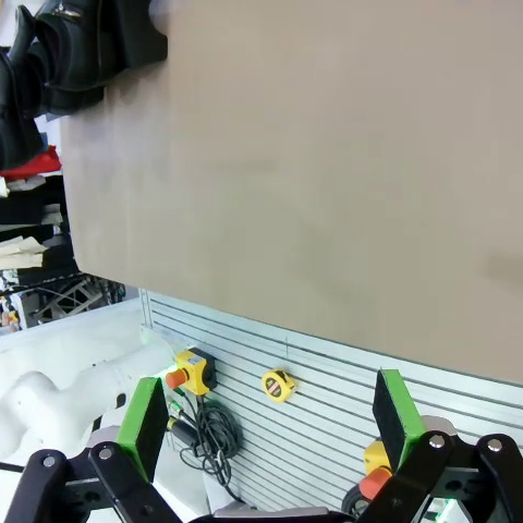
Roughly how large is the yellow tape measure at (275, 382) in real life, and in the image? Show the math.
Physical span ≈ 5.9 cm
Edges: (266, 373), (289, 396)
Span in the image = sqrt((289 - 266)^2 + (396 - 373)^2) = 33 px
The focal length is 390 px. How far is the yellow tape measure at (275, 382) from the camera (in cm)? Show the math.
Distance = focal length * physical span / span in the image = 390 * 5.9 / 33 = 69.7 cm
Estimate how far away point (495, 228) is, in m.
0.279
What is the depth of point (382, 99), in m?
0.321
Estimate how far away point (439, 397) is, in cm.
48.7
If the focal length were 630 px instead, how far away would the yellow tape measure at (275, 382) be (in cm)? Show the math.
Distance = focal length * physical span / span in the image = 630 * 5.9 / 33 = 112.6 cm
